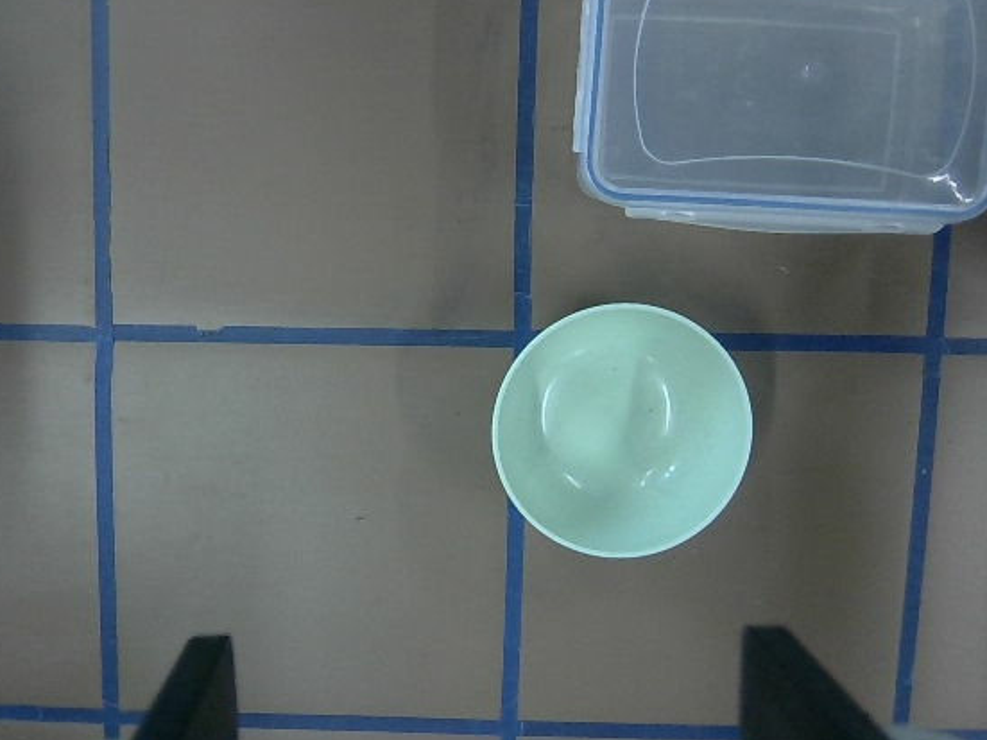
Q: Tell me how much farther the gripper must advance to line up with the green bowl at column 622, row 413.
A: 317 mm.
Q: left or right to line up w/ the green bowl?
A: Right.
